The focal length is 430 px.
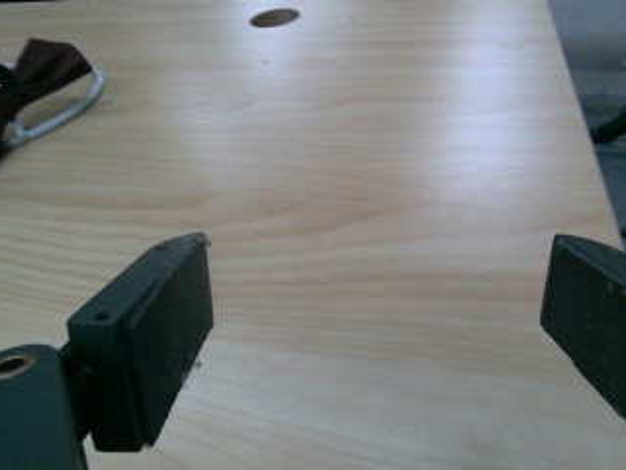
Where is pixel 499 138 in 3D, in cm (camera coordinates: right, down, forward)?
(10.5, -5.5, 23.2)

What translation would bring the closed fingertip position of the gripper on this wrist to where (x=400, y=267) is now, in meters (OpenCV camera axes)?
(0.021, 0.008, 0.072)

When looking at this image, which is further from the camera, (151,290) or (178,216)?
(178,216)

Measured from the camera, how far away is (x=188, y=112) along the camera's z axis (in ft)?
1.00

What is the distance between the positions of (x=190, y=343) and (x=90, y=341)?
26 mm

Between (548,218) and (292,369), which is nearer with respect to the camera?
(292,369)

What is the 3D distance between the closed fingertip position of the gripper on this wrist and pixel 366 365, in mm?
61

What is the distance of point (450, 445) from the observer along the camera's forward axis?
0.435 ft

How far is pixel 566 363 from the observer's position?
143 millimetres

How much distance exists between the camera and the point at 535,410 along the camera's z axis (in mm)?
135

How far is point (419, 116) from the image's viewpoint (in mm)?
259

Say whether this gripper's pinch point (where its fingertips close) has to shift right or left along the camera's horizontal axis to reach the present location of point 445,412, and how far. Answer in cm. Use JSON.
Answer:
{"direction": "right", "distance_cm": 2.7}

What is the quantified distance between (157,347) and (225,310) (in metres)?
0.11

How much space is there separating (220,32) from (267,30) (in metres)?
0.05

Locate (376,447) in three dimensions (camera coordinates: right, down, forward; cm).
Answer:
(2.1, 6.9, 13.6)

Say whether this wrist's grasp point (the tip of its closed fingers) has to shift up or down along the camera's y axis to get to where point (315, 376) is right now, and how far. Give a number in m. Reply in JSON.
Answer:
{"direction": "down", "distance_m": 0.046}

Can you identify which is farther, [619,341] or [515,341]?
[515,341]

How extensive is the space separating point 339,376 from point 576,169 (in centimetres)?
15.9

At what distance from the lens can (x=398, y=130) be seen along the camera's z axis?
0.827 ft

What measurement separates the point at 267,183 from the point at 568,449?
179 mm

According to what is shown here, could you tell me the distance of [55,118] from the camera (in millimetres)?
317

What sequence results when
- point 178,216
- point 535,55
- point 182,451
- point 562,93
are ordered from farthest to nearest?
1. point 535,55
2. point 562,93
3. point 178,216
4. point 182,451

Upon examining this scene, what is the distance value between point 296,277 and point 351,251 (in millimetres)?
27

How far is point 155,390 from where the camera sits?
7.4cm

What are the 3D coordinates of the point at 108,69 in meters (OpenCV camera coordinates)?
(-0.177, -0.144, 0.381)

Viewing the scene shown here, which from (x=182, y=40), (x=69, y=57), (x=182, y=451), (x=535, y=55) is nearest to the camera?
(x=182, y=451)

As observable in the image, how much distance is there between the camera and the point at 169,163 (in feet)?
0.87
